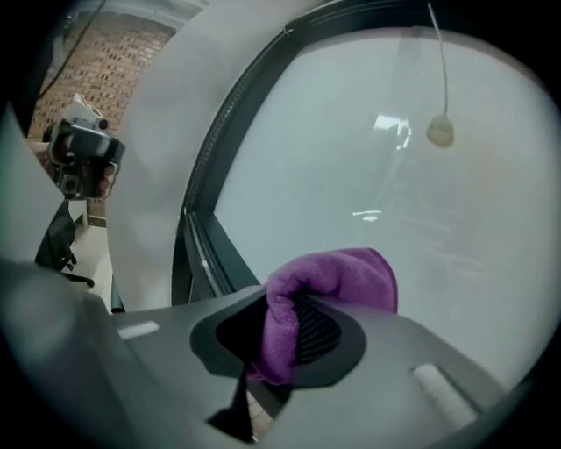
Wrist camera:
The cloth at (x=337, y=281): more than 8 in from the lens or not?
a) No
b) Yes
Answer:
a
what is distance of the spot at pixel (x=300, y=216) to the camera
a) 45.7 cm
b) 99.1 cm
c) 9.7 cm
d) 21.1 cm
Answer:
d
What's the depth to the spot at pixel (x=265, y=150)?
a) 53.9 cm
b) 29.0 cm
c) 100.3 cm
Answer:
b
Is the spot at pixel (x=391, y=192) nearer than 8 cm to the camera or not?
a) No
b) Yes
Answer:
a
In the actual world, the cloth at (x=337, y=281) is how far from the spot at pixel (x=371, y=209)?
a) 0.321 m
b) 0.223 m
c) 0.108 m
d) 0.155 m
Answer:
c
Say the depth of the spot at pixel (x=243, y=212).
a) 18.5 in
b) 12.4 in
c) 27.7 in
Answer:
b
